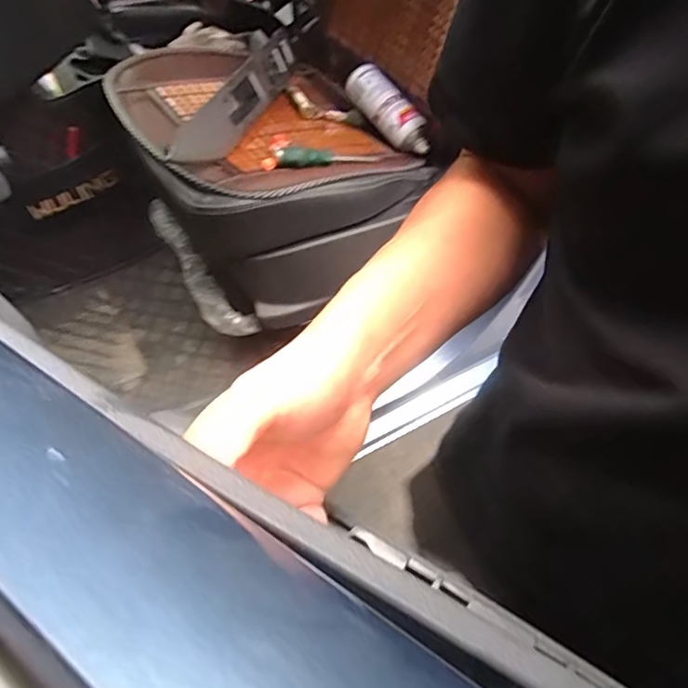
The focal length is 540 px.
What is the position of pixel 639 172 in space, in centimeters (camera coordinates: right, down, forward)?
(11.1, -6.5, 20.5)

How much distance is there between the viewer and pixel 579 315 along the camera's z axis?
10.89 inches

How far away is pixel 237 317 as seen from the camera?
863 millimetres

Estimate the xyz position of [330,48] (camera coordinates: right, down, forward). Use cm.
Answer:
(-2.8, -62.3, 115.0)

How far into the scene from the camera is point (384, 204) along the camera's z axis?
825mm

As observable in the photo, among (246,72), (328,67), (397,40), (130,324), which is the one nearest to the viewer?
(246,72)

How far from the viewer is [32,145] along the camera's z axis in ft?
2.972

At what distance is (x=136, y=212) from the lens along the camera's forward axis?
1.058 m

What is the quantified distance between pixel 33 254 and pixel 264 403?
3.139ft

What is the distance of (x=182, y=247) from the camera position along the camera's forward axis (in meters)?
0.920

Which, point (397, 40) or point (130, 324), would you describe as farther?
point (130, 324)

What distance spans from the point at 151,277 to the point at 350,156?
1.735ft

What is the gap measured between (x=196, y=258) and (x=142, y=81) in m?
0.299

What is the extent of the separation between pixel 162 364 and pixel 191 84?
478 mm

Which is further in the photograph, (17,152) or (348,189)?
(17,152)

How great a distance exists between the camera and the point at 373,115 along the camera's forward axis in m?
0.936

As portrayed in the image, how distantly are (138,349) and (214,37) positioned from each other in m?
0.633

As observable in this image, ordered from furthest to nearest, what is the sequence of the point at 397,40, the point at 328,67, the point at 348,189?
1. the point at 328,67
2. the point at 397,40
3. the point at 348,189

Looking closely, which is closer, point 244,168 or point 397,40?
point 244,168

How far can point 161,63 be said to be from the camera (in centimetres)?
91.3

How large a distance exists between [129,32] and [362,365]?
3.369 feet

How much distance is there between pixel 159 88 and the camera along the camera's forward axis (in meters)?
0.875

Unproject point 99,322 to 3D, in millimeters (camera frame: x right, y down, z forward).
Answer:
(-459, -41, 1023)
